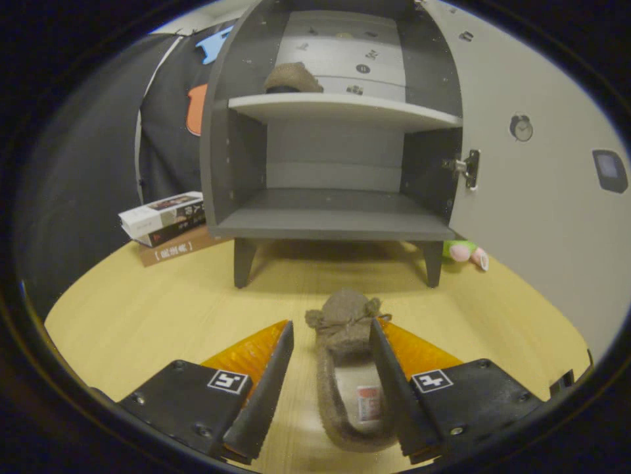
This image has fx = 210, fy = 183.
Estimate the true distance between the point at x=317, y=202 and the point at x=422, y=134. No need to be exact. 290 millimeters
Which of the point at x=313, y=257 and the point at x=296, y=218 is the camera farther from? the point at x=313, y=257
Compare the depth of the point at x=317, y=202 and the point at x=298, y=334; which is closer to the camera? the point at x=298, y=334
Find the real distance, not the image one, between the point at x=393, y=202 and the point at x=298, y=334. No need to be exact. 328 millimeters
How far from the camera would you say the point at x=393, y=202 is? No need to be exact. 402 millimeters
